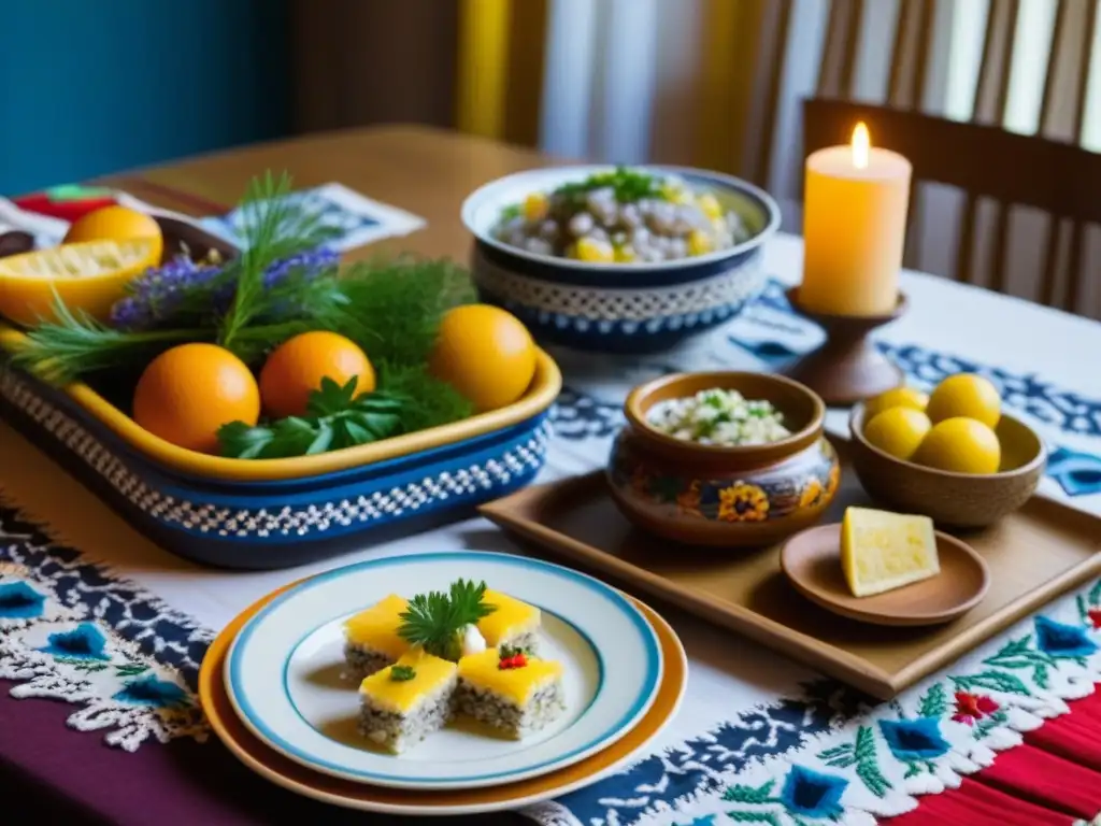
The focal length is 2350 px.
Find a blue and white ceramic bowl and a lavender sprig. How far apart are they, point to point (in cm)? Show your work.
Blue and white ceramic bowl: at (619, 285), depth ~ 164.3 cm
Lavender sprig: at (201, 290), depth ~ 151.7 cm
Difference across the image ~ 27.3 cm
Depth difference = 164.3 - 151.7 = 12.6 cm
Distance = sqrt(difference across the image**2 + depth difference**2) = sqrt(27.3**2 + 12.6**2) = 30.1 cm
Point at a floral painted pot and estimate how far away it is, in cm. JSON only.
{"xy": [725, 473], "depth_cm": 139.6}
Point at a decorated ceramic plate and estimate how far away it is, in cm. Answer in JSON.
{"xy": [444, 797], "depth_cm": 119.1}
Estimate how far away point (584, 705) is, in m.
1.256
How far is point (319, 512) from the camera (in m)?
1.402
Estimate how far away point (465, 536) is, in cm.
147.0
